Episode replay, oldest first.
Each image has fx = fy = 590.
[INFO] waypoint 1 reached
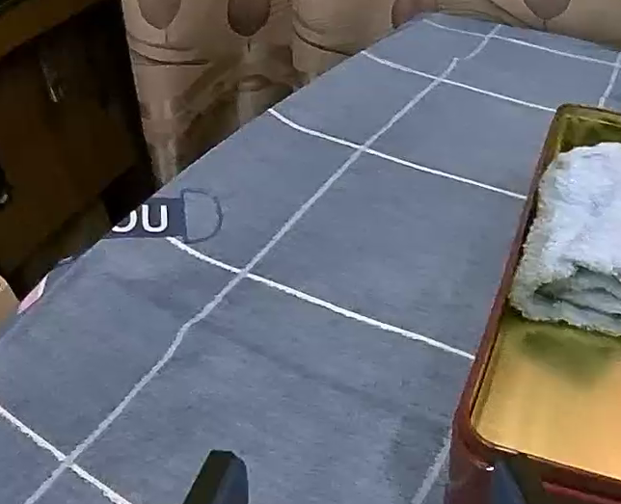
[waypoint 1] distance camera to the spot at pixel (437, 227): 30.1 centimeters
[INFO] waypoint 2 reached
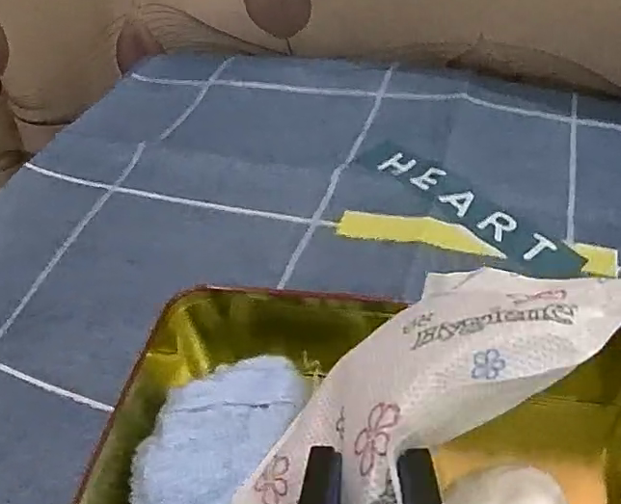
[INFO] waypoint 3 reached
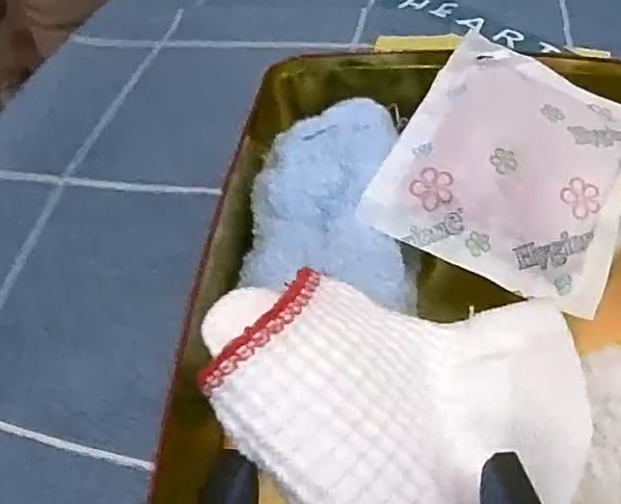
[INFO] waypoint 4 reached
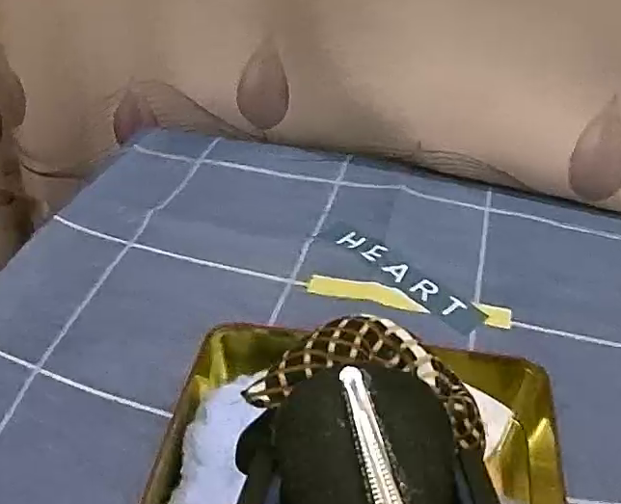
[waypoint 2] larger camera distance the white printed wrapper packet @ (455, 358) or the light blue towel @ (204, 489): The light blue towel
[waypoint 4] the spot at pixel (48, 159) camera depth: 56.1 centimeters
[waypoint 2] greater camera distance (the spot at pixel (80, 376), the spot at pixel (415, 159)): The spot at pixel (415, 159)
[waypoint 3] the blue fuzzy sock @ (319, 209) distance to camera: 19.4 centimeters
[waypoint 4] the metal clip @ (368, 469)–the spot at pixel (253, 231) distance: 34.9 centimeters
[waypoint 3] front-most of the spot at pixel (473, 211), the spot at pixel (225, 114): The spot at pixel (473, 211)
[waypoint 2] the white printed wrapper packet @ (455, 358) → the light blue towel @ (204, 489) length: 8.8 centimeters
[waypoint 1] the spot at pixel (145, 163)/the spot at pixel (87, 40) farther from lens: The spot at pixel (145, 163)
